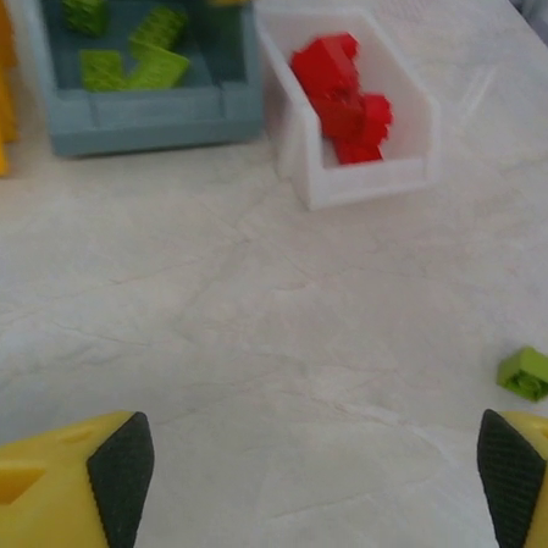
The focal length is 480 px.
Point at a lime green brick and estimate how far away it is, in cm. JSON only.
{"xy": [87, 7], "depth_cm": 42.2}
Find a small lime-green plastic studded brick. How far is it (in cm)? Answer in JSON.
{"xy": [531, 374], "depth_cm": 31.4}
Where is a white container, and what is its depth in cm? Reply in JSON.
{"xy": [325, 182], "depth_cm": 35.4}
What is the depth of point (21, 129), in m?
0.370
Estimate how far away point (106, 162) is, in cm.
37.1
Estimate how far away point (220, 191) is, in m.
0.381
